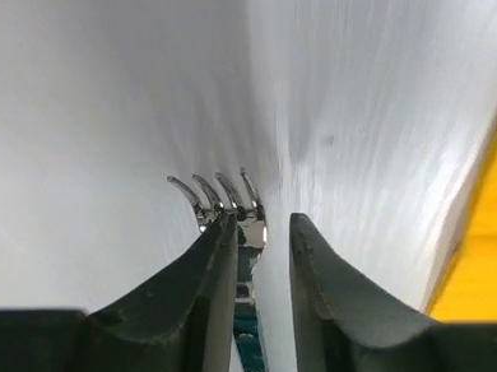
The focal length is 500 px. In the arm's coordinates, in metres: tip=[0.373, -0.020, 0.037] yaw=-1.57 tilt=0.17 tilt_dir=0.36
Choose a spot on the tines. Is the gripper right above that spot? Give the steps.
Tines: at (214, 194)
Going straight down, the gripper lands at: (266, 180)
Gap right in the picture ≈ -0.018 m
Gap up in the picture ≈ -0.007 m
Picture right, in the arm's axes = (cos(yaw), sin(yaw)) = (cos(-1.57), sin(-1.57)) = (0.001, -1.000)
Picture up, in the arm's axes = (-sin(yaw), cos(yaw)) = (1.000, 0.001)
Move = gap right · picture right + gap up · picture up = -0.018 · (0.001, -1.000) + (-0.007) · (1.000, 0.001) = (-0.007, 0.018) m
Goal = tip + move = (0.373, -0.020) + (-0.007, 0.018) = (0.366, -0.002) m
Distance to move = √((-0.007)² + 0.018²) = 0.019 m
Lined up (within 0.02 m)? 0.019 < 0.02, so yes
